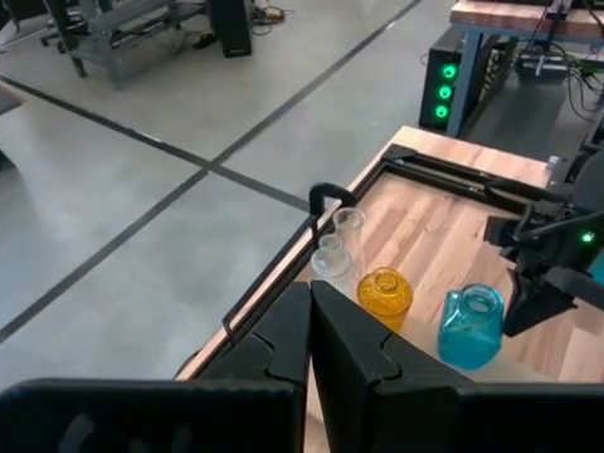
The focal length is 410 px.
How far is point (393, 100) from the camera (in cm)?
282.7
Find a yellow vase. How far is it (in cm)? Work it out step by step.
Position in the image: (383, 290)
Edge pixels: (367, 275), (406, 315)
Size in pixels = √((406 - 367)² + (315 - 275)²) = 56 px
True size ≈ 7.0 cm
Distance = focal length × true size / size in pixels = 410 × 7.0 / 56 = 51.2 cm
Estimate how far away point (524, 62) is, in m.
2.77
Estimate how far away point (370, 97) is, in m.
2.87
